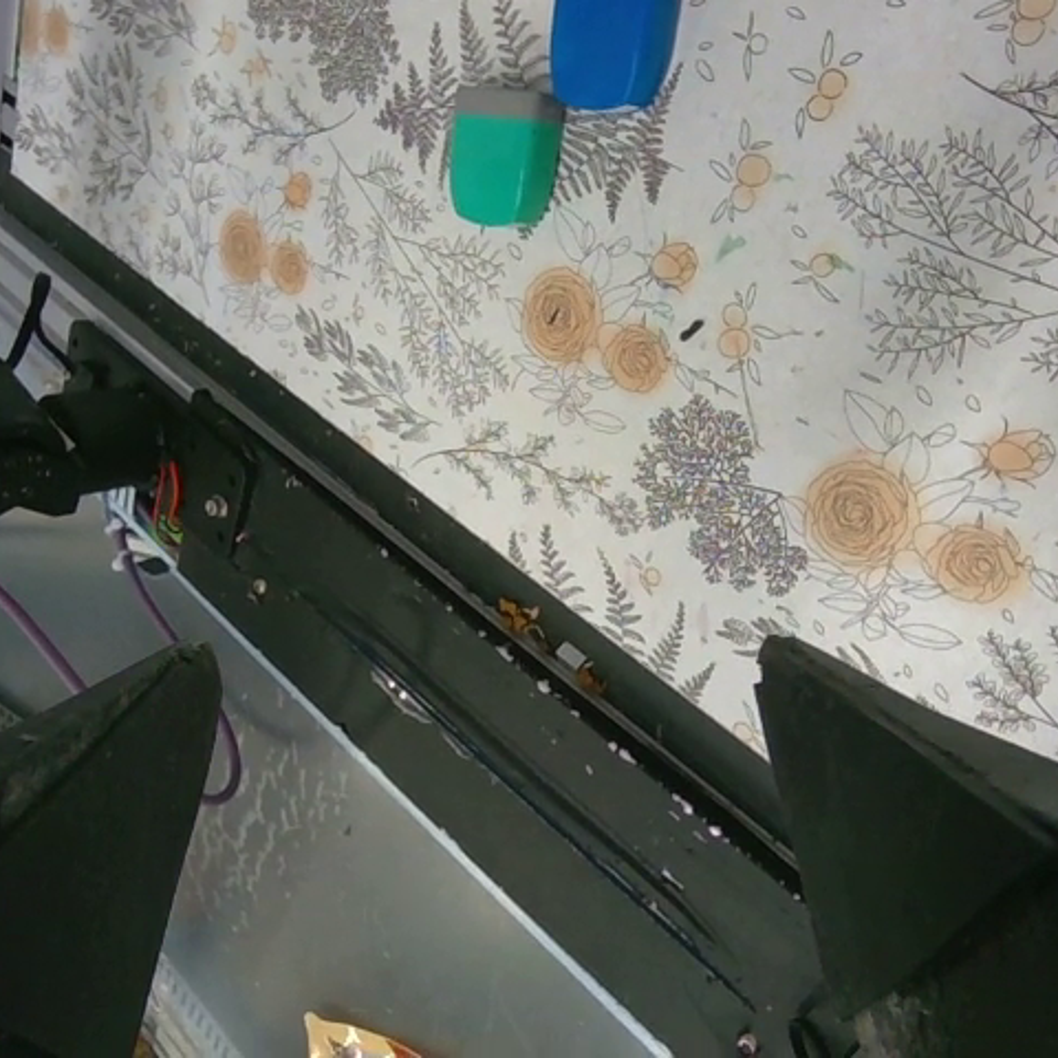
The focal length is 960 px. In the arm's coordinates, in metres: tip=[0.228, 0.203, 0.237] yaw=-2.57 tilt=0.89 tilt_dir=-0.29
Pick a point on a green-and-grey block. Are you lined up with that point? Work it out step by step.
Green-and-grey block: pixel (505, 122)
Going straight down, the gripper lands at: (924, 463)
Gap right in the picture ≈ -0.162 m
Gap up in the picture ≈ 0.124 m
Picture right, in the arm's axes = (cos(yaw), sin(yaw)) = (cos(-2.57), sin(-2.57)) = (-0.841, -0.541)
Picture up, in the arm's axes = (-sin(yaw), cos(yaw)) = (0.541, -0.841)
Move = gap right × picture right + gap up × picture up = -0.162 × (-0.841, -0.541) + 0.124 × (0.541, -0.841) = (0.203, -0.017) m
New position = tip + move = (0.228, 0.203) + (0.203, -0.017) = (0.431, 0.186) m
Distance to move = √(0.203² + (-0.017)²) = 0.204 m
Lined up (within 0.02 m)? 0.204 ≥ 0.02, so no
